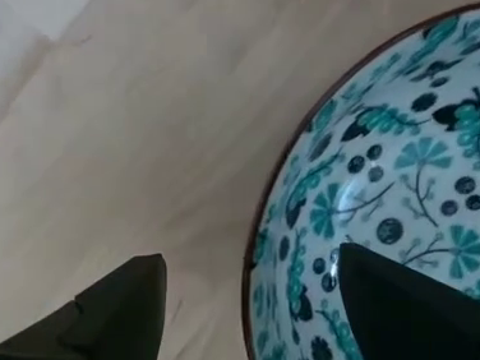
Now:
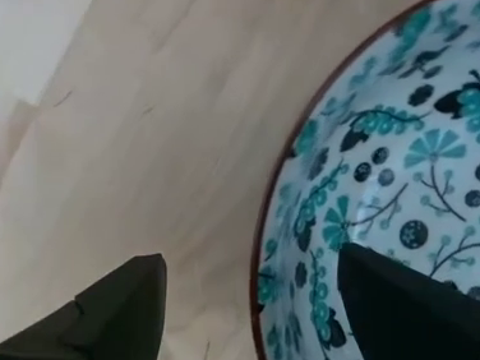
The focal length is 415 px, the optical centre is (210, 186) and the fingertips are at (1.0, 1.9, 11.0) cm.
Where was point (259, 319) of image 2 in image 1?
[249, 276]
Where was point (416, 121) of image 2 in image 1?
[414, 126]
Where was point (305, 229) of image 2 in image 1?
[296, 207]
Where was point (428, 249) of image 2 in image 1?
[400, 247]
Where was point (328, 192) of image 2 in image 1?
[322, 177]
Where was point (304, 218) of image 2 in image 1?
[296, 197]
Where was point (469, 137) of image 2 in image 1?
[456, 150]
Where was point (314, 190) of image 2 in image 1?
[310, 172]
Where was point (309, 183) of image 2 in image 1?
[308, 164]
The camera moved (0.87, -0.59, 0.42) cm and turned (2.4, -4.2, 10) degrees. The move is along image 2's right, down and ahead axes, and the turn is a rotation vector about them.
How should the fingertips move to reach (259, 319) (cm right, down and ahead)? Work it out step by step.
Match in image 1: (249, 276)
Lens distortion: small
With the camera's turn undone = (249, 276) rotated by (-2.4, 4.2, -10) degrees = (297, 284)
Parallax in x = 297 − 259 = 38 px
Pixels from centre = 297 − 210 = 87 px
Depth = (focal length × move right − pixels from centre × move ahead) / parallax = (415 × 0.87 − 87 × 0.42) / 38 = (361.05 − 36.54) / 38 = 324.51 / 38 = 8.5 cm
Right of the camera = (x − centre x) × depth / focal length = (259 − 210) × 8.5 / 415 = 1.0 cm
Down from the camera = (y − centre y) × depth / focal length = (319 − 186) × 8.5 / 415 = 2.7 cm
From the fingertips = (right, down, depth) − fingertips = (1.0, 2.7, 8.5) − (1.0, 1.9, 11.0) = (0.0, 0.8, -2.5) cm
Would closing now pinch that exact spot? maybe
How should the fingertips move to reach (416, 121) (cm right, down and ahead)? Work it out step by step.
Match in image 1: (414, 126)
Lens distortion: small
With the camera's turn undone = (414, 126) rotated by (-2.4, 4.2, -10) degrees = (439, 103)
Parallax in x = 439 − 416 = 23 px
Pixels from centre = 439 − 210 = 229 px
Depth = (focal length × move right − pixels from centre × move ahead) / parallax = (415 × 0.87 − 229 × 0.42) / 23 = (361.05 − 96.18) / 23 = 264.87 / 23 = 11.5 cm
Right of the camera = (x − centre x) × depth / focal length = (416 − 210) × 11.5 / 415 = 5.7 cm
Down from the camera = (y − centre y) × depth / focal length = (121 − 186) × 11.5 / 415 = -1.8 cm
From the fingertips = (right, down, depth) − fingertips = (5.7, -1.8, 11.5) − (1.0, 1.9, 11.0) = (4.7, -3.7, 0.5) cm
Would closing now pinch that exact spot? no
